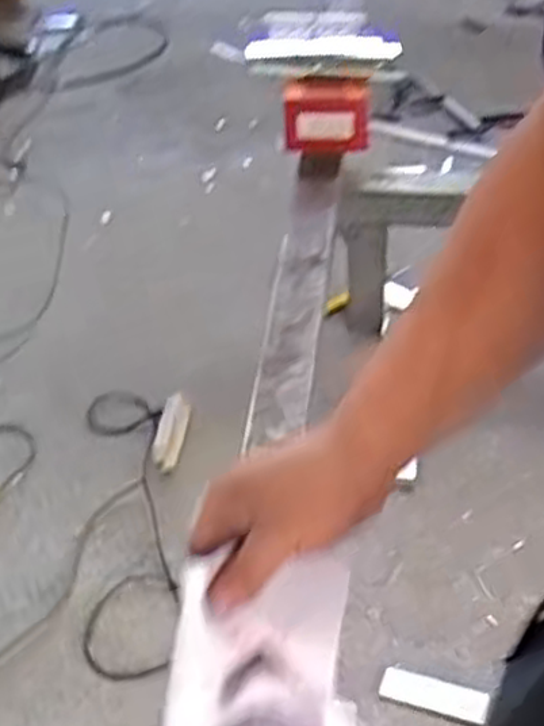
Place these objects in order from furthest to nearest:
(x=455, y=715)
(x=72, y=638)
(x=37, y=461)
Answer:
(x=37, y=461) → (x=72, y=638) → (x=455, y=715)

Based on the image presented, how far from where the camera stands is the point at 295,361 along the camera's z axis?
1.33 m

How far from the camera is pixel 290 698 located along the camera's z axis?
552 mm

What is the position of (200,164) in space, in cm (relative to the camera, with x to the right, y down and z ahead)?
(-20.8, -58.7, 287.1)

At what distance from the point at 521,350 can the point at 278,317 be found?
93.4 centimetres

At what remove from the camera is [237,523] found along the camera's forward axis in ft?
1.68

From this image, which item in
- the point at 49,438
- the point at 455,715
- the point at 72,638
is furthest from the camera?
the point at 49,438

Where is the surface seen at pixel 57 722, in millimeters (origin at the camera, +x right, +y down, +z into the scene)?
(-321, 538, 1414)

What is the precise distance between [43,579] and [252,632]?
117.6 cm

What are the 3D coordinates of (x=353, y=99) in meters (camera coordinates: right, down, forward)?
(0.156, -0.498, 1.823)

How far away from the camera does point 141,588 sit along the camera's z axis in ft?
5.32

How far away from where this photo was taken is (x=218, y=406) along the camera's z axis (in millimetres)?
1903

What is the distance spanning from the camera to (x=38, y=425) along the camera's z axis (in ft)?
6.94

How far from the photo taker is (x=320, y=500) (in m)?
0.52

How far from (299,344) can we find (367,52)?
2.451 ft

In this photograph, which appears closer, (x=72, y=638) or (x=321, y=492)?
(x=321, y=492)

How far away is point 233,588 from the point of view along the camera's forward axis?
0.50 metres

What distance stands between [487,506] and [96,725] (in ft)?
2.43

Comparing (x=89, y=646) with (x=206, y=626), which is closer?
(x=206, y=626)

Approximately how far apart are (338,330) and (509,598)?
0.86 m

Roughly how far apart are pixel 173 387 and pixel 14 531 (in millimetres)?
1022

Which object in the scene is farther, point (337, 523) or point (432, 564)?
point (432, 564)

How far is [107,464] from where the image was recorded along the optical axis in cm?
187.0
